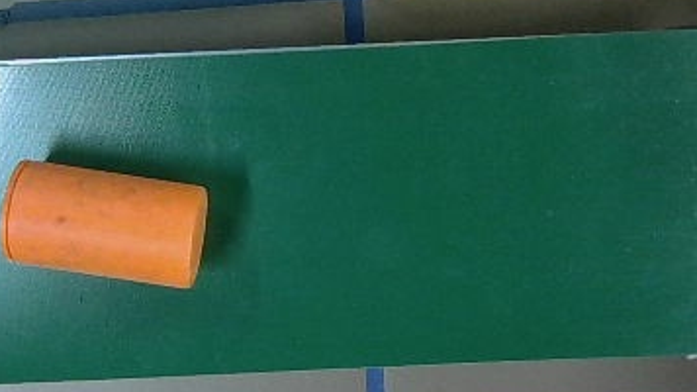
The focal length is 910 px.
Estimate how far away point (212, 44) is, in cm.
47.1
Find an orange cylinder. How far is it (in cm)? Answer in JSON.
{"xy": [79, 220], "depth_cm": 38.9}
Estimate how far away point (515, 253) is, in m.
0.42
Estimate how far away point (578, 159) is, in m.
0.41
